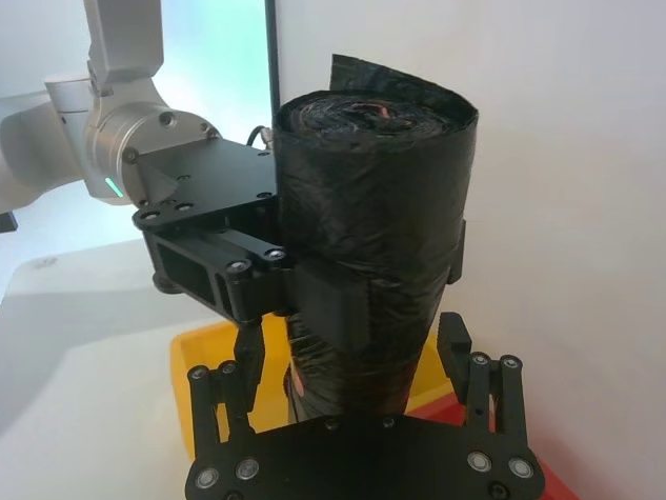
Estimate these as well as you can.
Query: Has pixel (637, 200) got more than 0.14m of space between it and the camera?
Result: Yep.
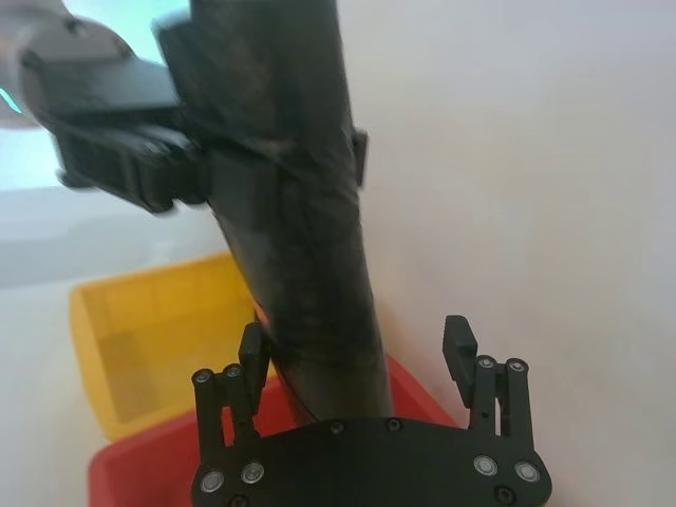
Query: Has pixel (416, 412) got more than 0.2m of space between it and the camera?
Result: Yep.
